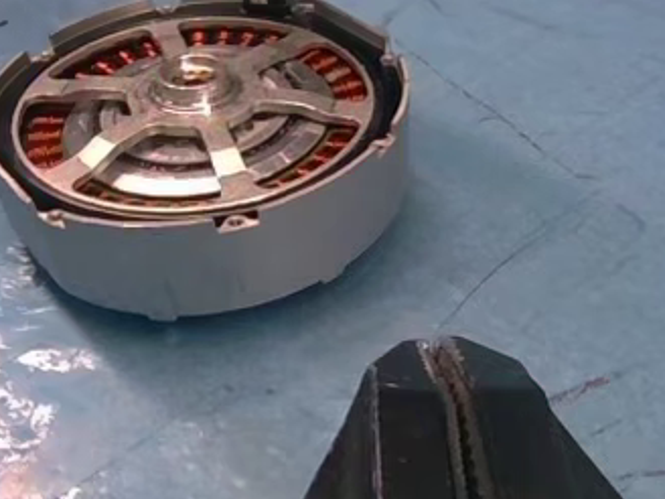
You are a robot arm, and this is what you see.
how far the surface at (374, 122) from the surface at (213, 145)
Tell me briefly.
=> It's about 3.5 centimeters.
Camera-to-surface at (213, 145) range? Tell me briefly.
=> 16.9 centimeters from the camera.
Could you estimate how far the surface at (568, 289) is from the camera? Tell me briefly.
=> About 17.9 centimeters from the camera.
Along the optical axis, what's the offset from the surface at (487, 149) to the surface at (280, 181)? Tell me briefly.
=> My estimate is -5.4 centimeters.
